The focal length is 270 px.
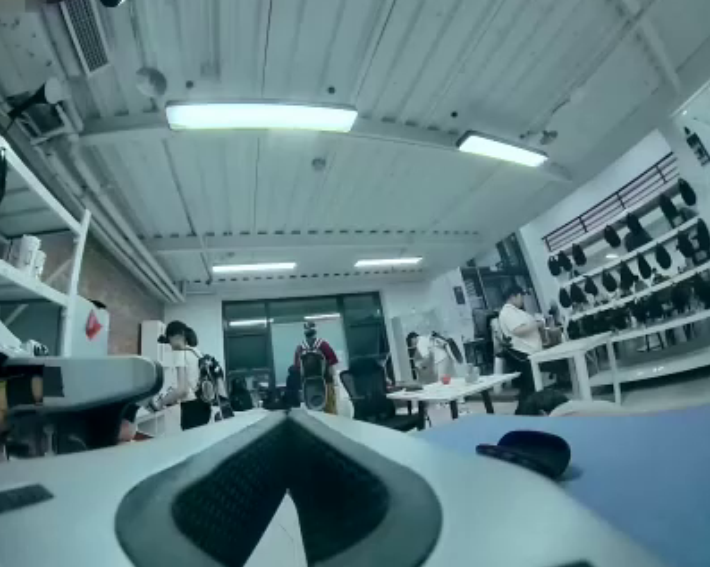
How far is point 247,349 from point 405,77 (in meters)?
4.535

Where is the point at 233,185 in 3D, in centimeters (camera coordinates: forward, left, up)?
(260.6, 128.0, 108.2)

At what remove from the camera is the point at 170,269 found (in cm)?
388.0

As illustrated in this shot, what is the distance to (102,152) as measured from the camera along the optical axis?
5.242 ft

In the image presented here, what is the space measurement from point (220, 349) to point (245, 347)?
46.7 cm

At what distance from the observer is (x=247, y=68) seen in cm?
147.7

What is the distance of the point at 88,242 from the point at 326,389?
131.92 inches

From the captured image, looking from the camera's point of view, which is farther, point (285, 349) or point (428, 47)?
point (285, 349)

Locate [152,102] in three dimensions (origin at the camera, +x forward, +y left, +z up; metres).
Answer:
(1.419, 1.442, 1.392)

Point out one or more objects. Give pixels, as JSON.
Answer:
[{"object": "glasses case", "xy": [526, 451]}]

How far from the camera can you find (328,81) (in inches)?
69.48

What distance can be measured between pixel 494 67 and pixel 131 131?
296.5cm

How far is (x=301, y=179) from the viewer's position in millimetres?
2819

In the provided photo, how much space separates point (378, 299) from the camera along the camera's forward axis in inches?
216.65

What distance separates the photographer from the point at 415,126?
2.400m

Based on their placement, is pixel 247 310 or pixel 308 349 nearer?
pixel 308 349

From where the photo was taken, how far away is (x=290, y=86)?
1723 mm
